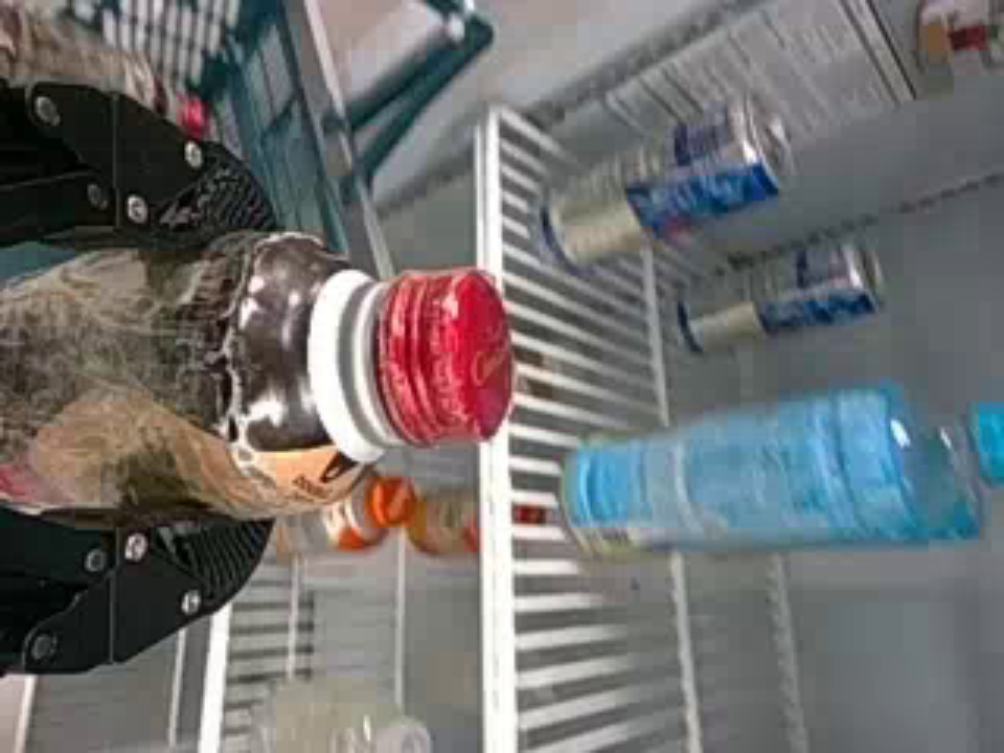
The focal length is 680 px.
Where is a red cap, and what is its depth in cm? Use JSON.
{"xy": [447, 349], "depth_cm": 11.6}
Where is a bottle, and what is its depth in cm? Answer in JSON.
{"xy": [823, 469], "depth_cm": 27.1}
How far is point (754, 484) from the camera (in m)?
0.29
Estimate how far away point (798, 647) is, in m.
0.54
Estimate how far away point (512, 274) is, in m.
0.38
